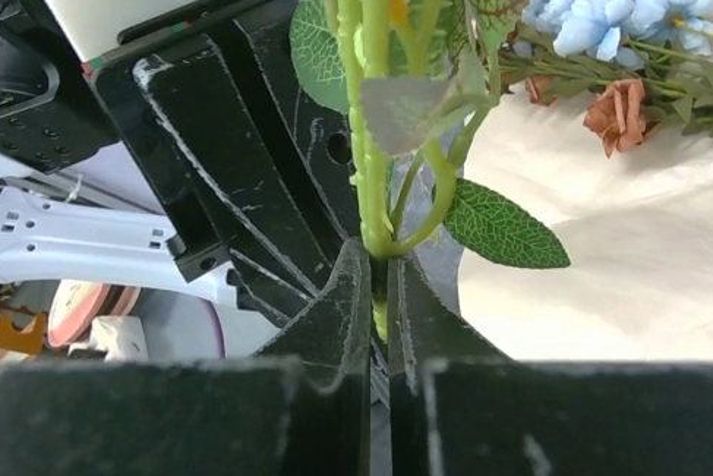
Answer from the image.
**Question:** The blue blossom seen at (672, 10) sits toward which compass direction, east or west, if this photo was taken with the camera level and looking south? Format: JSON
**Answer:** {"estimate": "west"}

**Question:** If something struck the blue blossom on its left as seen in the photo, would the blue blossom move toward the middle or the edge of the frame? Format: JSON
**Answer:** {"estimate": "the edge"}

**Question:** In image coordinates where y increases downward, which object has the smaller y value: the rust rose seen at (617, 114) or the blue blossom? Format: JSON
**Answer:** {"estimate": "the blue blossom"}

